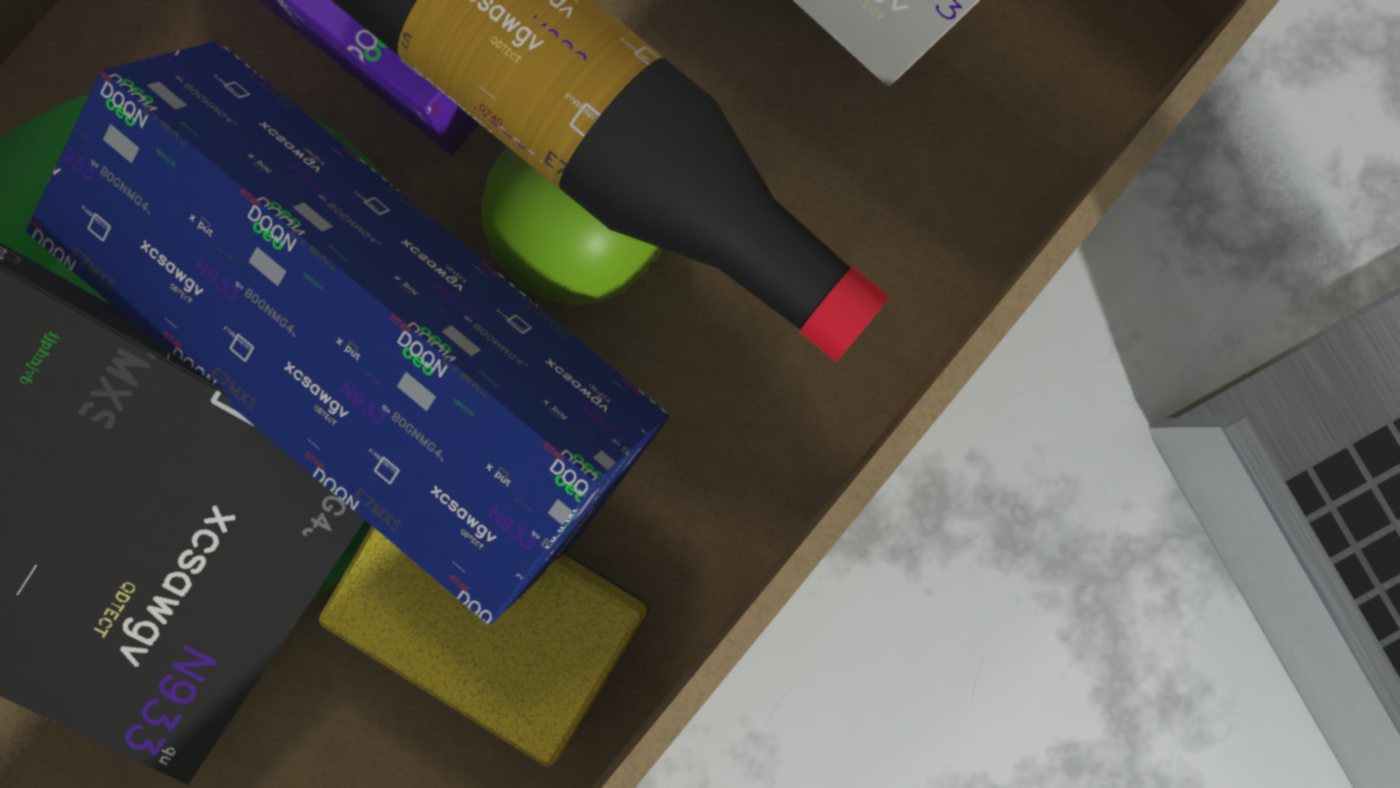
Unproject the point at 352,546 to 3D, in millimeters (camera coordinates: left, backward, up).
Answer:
(139, -716, -61)

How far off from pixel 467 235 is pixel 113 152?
157mm

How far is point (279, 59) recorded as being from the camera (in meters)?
0.752

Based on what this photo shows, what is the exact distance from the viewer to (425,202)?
74.6 cm

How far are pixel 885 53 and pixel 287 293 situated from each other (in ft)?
0.780

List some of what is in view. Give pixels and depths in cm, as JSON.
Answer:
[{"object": "sponge", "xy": [502, 662], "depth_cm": 68.0}]

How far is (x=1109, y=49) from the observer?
0.752 meters

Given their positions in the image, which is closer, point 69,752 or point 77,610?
point 77,610

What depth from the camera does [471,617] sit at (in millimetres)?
681

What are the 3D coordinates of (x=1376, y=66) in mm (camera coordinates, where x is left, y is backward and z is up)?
(-285, -755, 138)

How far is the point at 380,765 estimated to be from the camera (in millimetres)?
722

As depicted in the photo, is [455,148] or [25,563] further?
[455,148]

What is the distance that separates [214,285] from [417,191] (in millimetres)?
129

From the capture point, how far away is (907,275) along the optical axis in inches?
29.24

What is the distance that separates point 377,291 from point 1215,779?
0.387 m

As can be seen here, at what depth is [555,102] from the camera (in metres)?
0.615

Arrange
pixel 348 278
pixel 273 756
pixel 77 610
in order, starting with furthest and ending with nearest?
pixel 273 756 > pixel 77 610 > pixel 348 278

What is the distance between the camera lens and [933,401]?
62.0cm
